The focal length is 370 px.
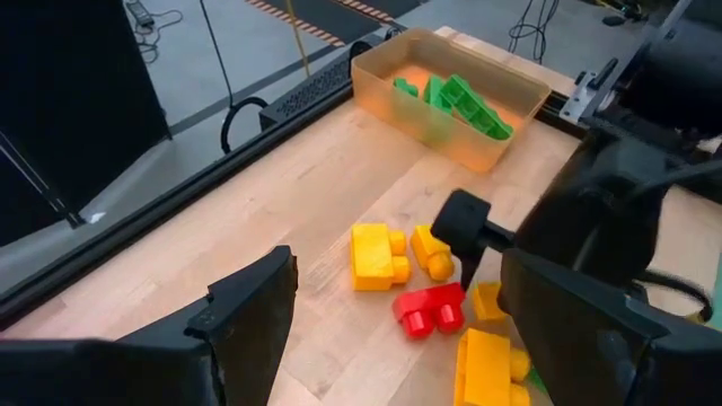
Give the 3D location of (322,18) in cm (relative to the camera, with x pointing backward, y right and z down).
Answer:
(-261.0, -30.1, -135.0)

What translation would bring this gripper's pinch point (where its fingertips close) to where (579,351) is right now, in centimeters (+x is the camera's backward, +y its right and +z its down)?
(3.7, 3.3, 1.0)

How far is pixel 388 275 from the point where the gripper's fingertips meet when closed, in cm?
25.3

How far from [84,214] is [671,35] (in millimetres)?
1713

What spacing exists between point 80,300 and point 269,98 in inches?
69.94

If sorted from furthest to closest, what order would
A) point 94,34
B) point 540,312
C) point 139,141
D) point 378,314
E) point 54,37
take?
point 139,141 > point 94,34 > point 54,37 > point 378,314 > point 540,312

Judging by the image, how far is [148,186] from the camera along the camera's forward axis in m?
1.502

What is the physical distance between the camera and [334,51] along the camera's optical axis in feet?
7.644

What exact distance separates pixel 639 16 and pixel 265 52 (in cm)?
321.7

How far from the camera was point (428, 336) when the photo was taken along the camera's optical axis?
0.354 meters

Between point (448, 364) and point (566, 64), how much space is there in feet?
9.141

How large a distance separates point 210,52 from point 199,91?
16.71 inches

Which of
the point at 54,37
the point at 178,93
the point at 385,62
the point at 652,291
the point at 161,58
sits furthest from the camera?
the point at 161,58

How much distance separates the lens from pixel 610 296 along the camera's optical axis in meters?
0.073

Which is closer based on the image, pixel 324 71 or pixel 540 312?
pixel 540 312

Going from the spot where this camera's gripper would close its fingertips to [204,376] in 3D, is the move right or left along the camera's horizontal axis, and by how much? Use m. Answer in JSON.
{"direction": "left", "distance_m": 0.036}

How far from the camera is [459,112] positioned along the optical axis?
0.546 m

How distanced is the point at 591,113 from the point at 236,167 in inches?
15.14

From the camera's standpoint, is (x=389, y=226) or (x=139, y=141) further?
(x=139, y=141)

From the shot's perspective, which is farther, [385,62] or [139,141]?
[139,141]

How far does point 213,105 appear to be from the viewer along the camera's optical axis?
188.8cm

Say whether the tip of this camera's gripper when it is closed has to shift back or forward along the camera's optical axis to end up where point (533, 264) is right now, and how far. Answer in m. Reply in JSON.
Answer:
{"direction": "back", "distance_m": 0.019}

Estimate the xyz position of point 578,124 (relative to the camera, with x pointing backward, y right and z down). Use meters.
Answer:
(-0.568, 0.335, -0.129)

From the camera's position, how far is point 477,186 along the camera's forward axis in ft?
1.611

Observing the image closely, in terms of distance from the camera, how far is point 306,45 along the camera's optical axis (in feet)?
7.712

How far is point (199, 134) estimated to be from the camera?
1.731 meters

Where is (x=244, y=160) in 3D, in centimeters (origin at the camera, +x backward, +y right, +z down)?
(-46.3, -15.2, -5.8)
